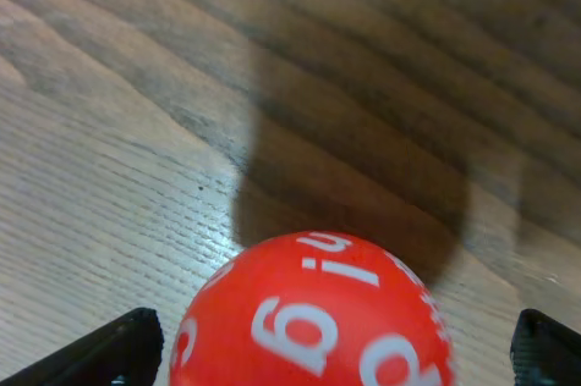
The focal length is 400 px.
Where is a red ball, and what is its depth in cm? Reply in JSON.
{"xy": [314, 330], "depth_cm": 7.0}
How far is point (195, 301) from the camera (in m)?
0.084
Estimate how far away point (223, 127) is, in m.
0.115
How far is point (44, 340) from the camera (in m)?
0.146
